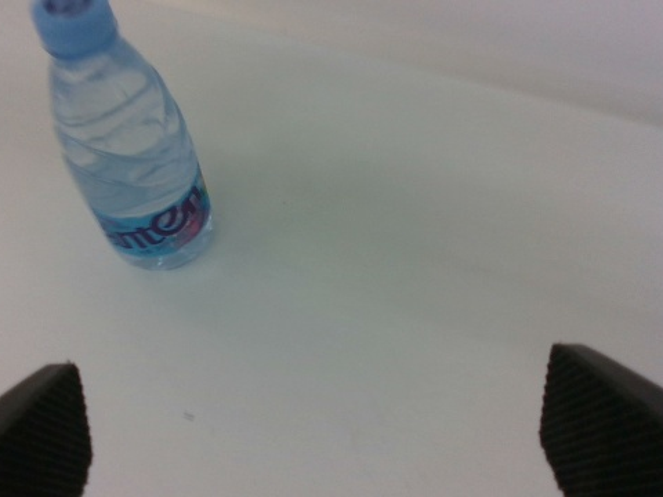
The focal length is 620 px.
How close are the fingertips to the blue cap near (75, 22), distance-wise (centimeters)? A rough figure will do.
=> 21 centimetres
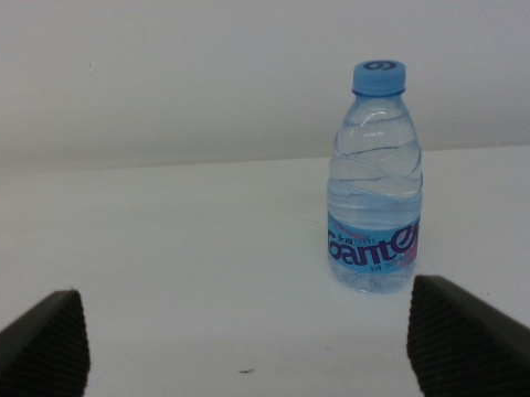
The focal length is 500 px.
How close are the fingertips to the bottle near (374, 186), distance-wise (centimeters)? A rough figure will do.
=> 23 centimetres
